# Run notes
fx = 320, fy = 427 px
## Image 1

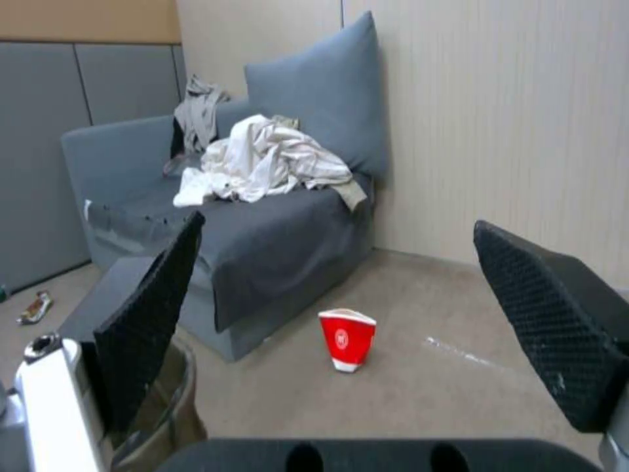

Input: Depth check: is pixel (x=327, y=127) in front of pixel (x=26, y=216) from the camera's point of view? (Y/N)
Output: Y
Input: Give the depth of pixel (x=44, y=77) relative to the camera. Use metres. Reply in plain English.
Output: Relative to the camera, pixel (x=44, y=77) sits at a depth of 1.56 m.
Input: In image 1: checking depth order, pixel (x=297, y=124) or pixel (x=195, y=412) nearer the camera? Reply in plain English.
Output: Of pixel (x=297, y=124) and pixel (x=195, y=412), nearest the camera position is pixel (x=195, y=412).
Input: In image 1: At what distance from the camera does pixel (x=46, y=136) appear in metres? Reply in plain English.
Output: Pixel (x=46, y=136) has a depth from the camera of 1.59 m.
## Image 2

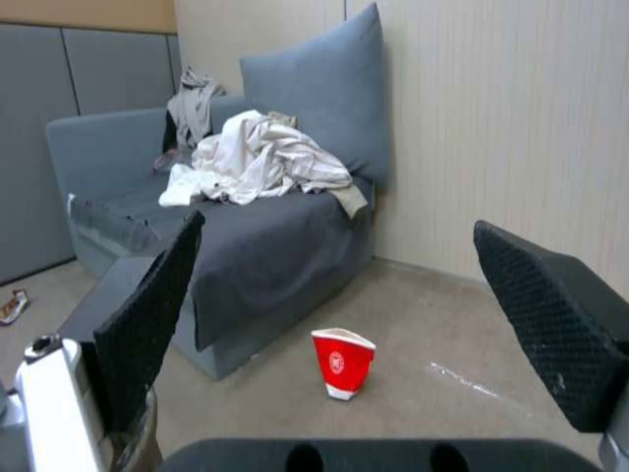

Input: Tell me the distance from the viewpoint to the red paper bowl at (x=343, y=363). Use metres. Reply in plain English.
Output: In this image, the depth of the red paper bowl at (x=343, y=363) is roughly 0.70 m.
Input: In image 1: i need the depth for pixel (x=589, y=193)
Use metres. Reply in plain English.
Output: Pixel (x=589, y=193) lies at roughly 0.89 m from the camera.
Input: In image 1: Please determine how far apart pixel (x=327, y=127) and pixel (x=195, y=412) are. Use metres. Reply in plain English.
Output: From pixel (x=327, y=127) to pixel (x=195, y=412) it is 0.94 m.
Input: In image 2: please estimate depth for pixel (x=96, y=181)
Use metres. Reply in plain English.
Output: The range from the camera to pixel (x=96, y=181) is 1.59 m.
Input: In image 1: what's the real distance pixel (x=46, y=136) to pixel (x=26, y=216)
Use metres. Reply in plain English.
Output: Measured point to point, pixel (x=46, y=136) and pixel (x=26, y=216) are 0.31 m apart.
